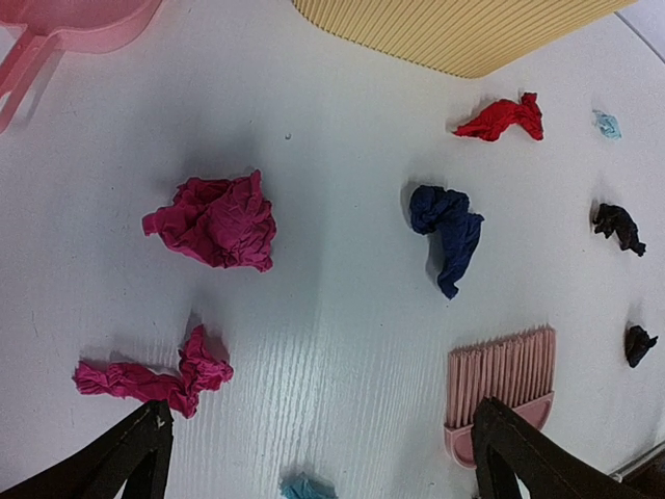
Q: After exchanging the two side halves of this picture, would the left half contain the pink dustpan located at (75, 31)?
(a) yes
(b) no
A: b
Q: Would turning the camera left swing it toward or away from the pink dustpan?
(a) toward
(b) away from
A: a
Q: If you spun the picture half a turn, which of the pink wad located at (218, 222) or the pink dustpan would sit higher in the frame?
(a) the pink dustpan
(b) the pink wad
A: b
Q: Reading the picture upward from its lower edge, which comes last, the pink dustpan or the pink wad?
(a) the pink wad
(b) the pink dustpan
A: b
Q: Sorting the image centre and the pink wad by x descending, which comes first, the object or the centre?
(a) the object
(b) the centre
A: b
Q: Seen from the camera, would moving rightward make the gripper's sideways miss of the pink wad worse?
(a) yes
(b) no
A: a
